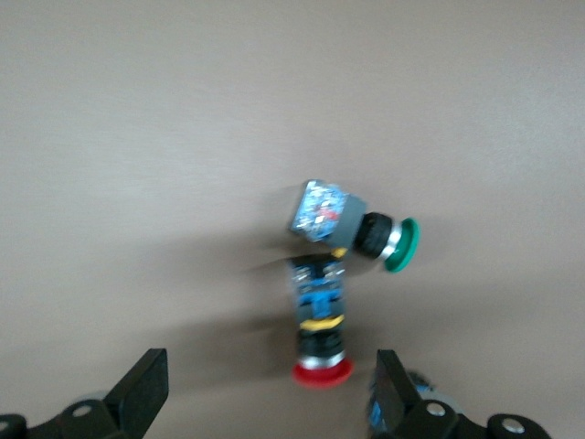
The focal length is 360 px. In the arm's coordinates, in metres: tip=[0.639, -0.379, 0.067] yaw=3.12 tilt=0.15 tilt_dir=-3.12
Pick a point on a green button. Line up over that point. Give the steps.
Green button: at (356, 231)
Spot straight below the gripper: (263, 307)
Offset right in the image ≈ 0.059 m
Offset up in the image ≈ 0.051 m
Image right, in the arm's axes = (cos(yaw), sin(yaw)) = (cos(3.12), sin(3.12)) = (-1.000, 0.022)
Image up, in the arm's axes = (-sin(yaw), cos(yaw)) = (-0.022, -1.000)
Move = offset right × image right + offset up × image up = 0.059 × (-1.000, 0.022) + 0.051 × (-0.022, -1.000) = (-0.060, -0.050) m
Target = tip + move = (0.639, -0.379) + (-0.060, -0.050) = (0.579, -0.429) m
Length of the move = √((-0.060)² + (-0.050)²) = 0.078 m
Lined up before the move (within 0.02 m)? 0.078 ≥ 0.02, so no
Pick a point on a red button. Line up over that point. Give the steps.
Red button: at (319, 334)
Spot straight below the gripper: (263, 307)
Offset right in the image ≈ 0.032 m
Offset up in the image ≈ -0.009 m
Image right, in the arm's axes = (cos(yaw), sin(yaw)) = (cos(3.12), sin(3.12)) = (-1.000, 0.022)
Image up, in the arm's axes = (-sin(yaw), cos(yaw)) = (-0.022, -1.000)
Move = offset right × image right + offset up × image up = 0.032 × (-1.000, 0.022) + (-0.009) × (-0.022, -1.000) = (-0.032, 0.010) m
Target = tip + move = (0.639, -0.379) + (-0.032, 0.010) = (0.607, -0.369) m
Length of the move = √((-0.032)² + 0.010²) = 0.034 m
Lined up before the move (within 0.02 m)? 0.034 ≥ 0.02, so no
